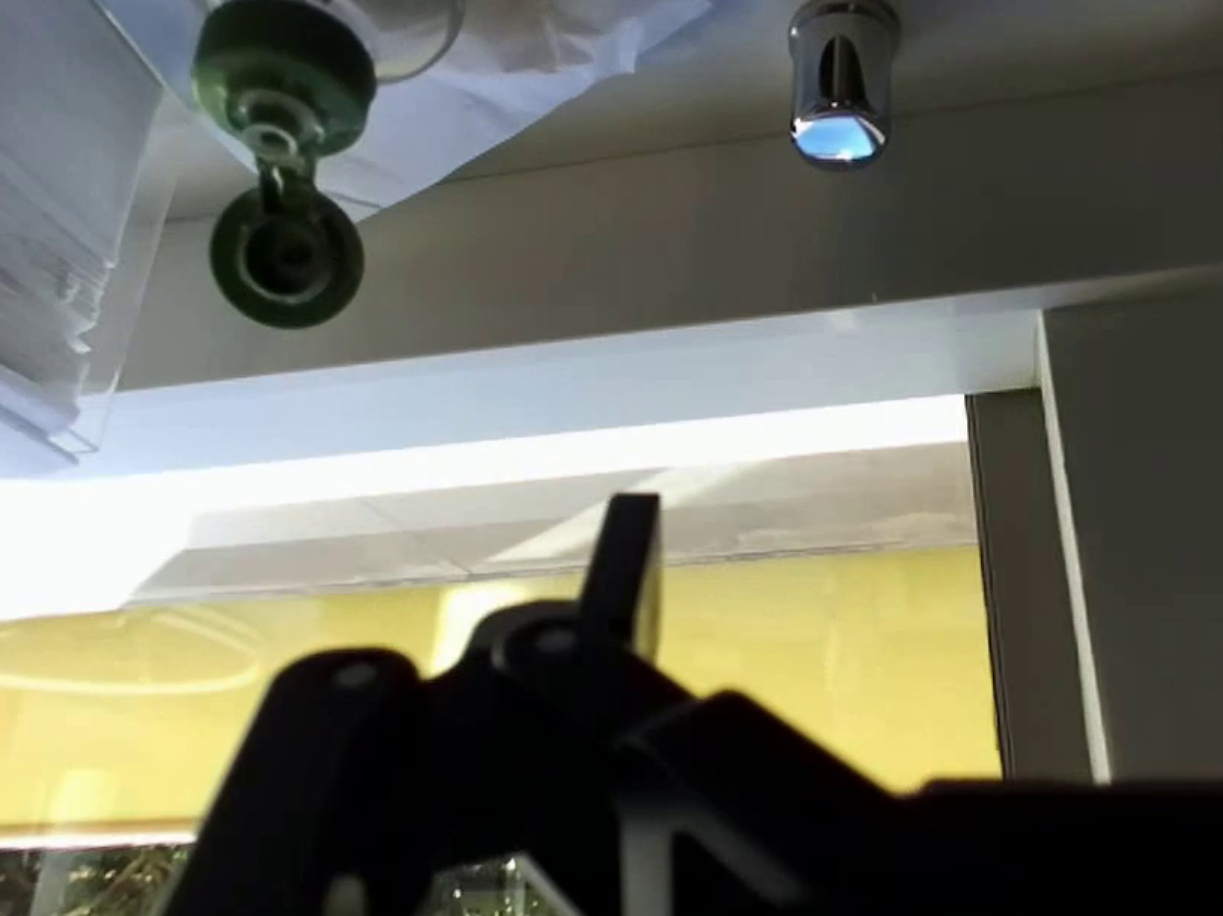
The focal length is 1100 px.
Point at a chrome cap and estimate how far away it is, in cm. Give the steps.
Pixel: (844, 83)
Opposite edges: (793, 78), (891, 78)
Apparent span = 891 - 793 = 98 px
Physical span: about 4.0 cm
Distance = focal length * physical span / apparent span = 1100 * 4.0 / 98 = 44.9 cm
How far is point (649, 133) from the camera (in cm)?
52.8
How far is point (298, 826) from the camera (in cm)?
8.7
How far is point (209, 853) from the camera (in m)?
0.085
